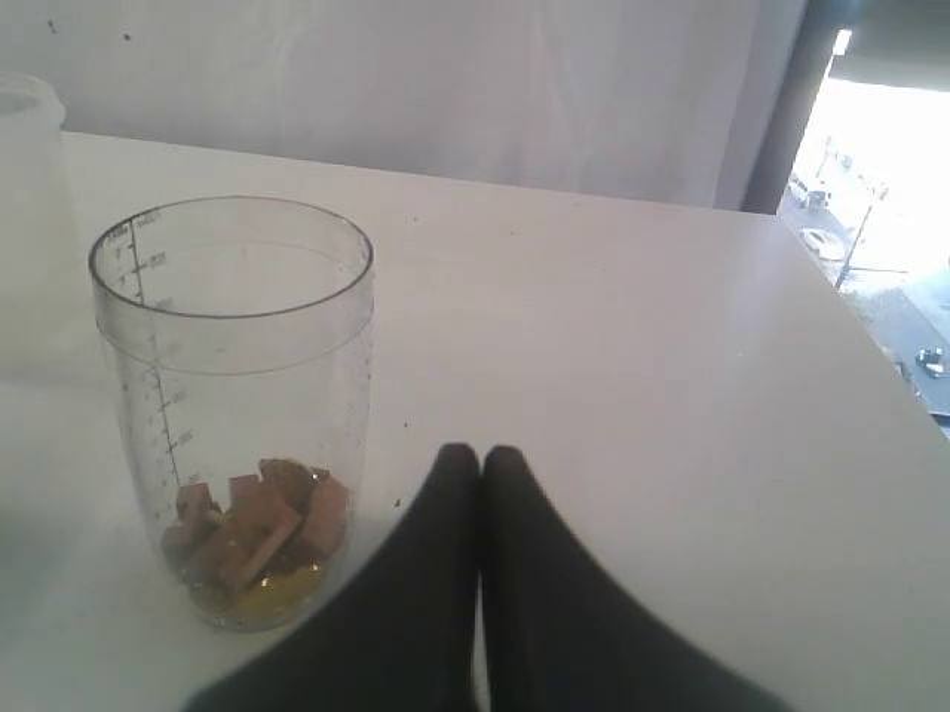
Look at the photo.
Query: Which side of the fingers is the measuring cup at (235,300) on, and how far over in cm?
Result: Probably 8.5 cm left.
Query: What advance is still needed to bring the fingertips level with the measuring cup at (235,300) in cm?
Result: Roughly 15.0 cm.
